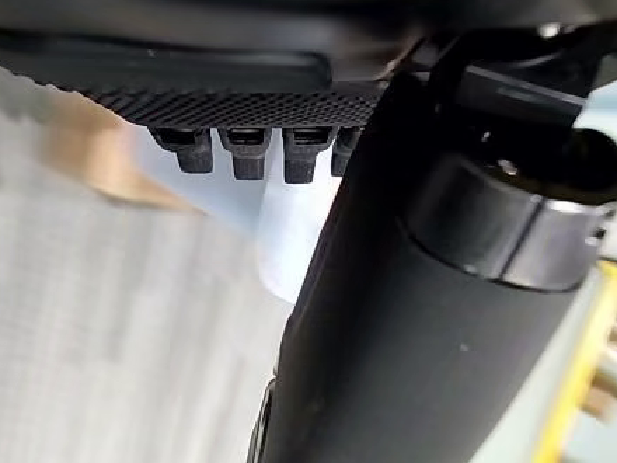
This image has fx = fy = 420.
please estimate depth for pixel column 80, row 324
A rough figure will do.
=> The depth of pixel column 80, row 324 is 676 millimetres.
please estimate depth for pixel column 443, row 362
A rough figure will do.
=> The depth of pixel column 443, row 362 is 67 millimetres.
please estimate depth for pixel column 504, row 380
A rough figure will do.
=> The depth of pixel column 504, row 380 is 69 millimetres.
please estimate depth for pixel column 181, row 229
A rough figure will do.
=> The depth of pixel column 181, row 229 is 759 millimetres.
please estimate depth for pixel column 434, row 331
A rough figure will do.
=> The depth of pixel column 434, row 331 is 64 millimetres.
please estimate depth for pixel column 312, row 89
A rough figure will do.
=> The depth of pixel column 312, row 89 is 63 millimetres.
